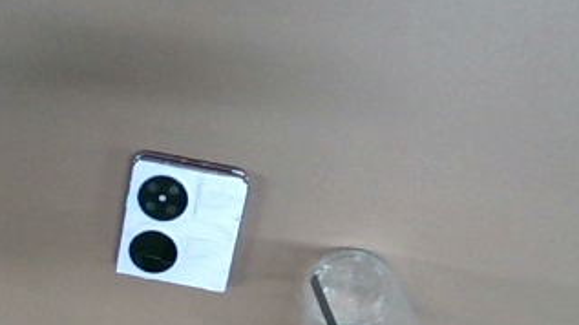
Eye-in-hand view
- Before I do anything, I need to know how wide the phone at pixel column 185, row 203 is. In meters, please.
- 0.073 m
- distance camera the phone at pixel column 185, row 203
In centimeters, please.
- 44.3 cm or so.
